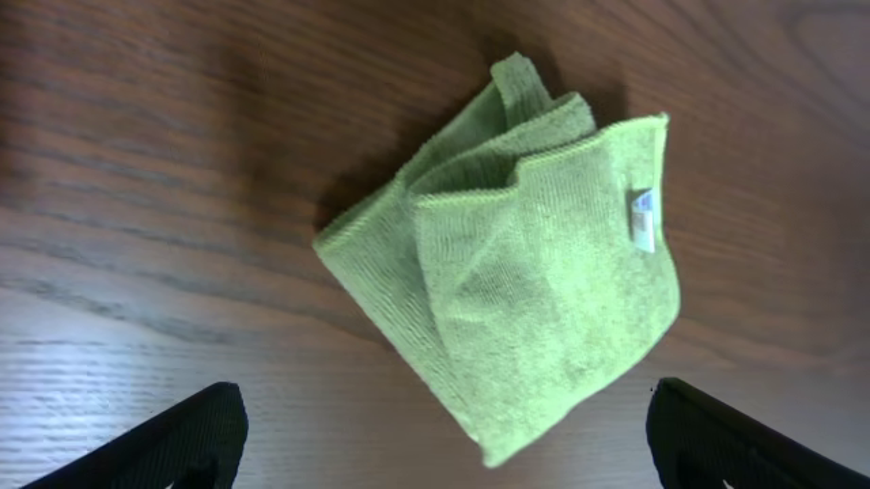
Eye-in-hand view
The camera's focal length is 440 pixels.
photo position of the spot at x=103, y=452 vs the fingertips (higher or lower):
Lower.
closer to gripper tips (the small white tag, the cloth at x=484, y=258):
The cloth.
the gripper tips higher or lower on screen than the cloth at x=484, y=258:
Lower.
